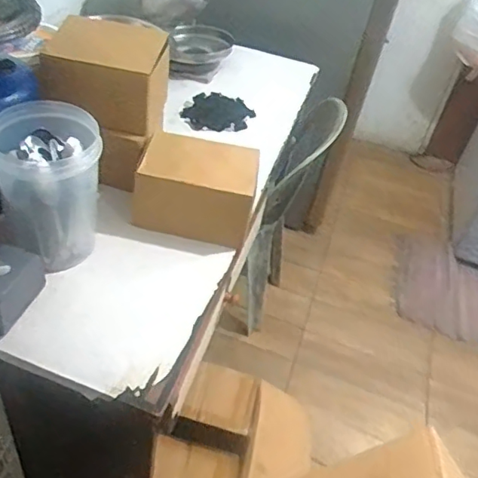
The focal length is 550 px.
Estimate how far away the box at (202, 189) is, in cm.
98.3
